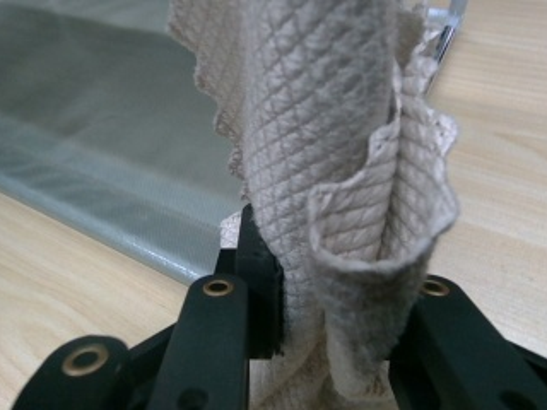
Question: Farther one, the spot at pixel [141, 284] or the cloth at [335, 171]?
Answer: The spot at pixel [141, 284].

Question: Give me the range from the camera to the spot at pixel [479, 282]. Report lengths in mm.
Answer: 147 mm.

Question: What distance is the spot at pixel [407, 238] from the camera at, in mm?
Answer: 63 mm.

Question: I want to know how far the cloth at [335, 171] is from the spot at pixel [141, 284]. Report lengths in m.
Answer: 0.120 m.

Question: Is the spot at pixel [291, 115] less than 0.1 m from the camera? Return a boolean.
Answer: True

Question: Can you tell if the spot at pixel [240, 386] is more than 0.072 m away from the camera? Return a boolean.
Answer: False

